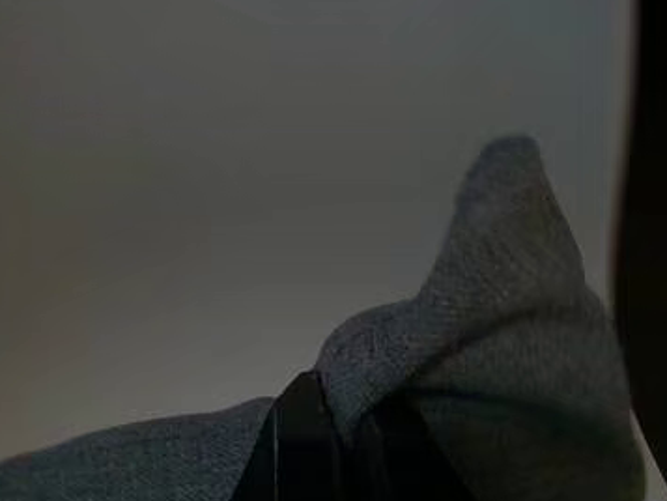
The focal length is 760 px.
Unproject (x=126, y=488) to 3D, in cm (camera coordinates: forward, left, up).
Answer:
(10.8, 3.1, -3.5)

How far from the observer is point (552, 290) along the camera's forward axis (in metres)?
0.116

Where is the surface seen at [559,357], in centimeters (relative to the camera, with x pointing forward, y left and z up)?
(11.3, -3.3, -1.6)

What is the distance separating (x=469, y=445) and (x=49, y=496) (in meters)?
0.063

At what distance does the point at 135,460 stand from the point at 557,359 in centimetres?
6.4

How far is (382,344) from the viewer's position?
10.6 centimetres

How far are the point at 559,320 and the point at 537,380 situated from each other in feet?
0.034

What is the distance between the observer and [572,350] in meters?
0.115

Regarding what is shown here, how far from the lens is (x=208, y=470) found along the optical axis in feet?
0.351

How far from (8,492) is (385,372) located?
63 mm

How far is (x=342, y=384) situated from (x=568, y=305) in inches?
1.49

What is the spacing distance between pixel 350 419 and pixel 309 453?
0.44 inches

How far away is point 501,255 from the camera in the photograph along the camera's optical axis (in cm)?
11.6

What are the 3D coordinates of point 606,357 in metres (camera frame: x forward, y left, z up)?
(0.120, -0.042, -0.017)

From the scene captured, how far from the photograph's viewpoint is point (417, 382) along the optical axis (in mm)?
107

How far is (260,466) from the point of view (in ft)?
0.287

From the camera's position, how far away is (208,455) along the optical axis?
0.108 meters

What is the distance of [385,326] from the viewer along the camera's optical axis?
0.109 meters
